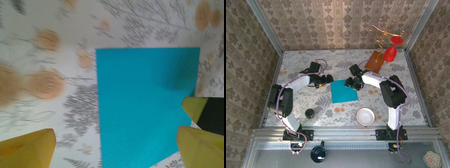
Am I, at my fingertips, closer than 6 centimetres to the sheet near (143,105)? Yes or no? No.
